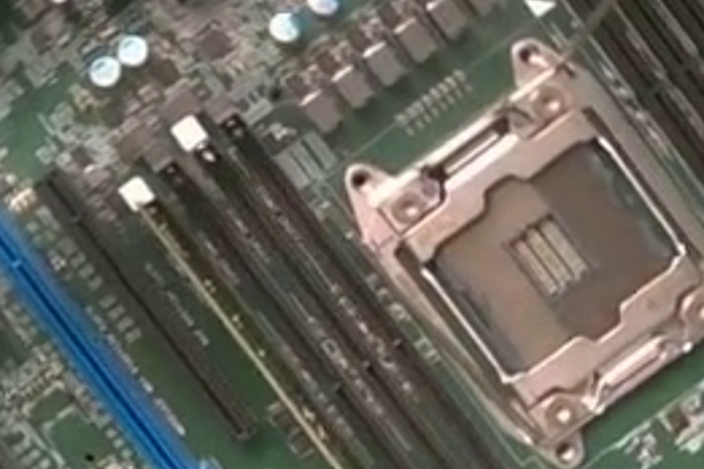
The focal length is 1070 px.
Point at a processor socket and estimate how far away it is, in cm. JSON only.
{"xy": [543, 241], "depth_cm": 28.9}
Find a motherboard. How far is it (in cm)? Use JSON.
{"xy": [435, 214], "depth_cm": 28.6}
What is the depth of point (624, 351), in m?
0.288
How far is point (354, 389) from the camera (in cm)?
29.4
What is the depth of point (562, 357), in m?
0.287
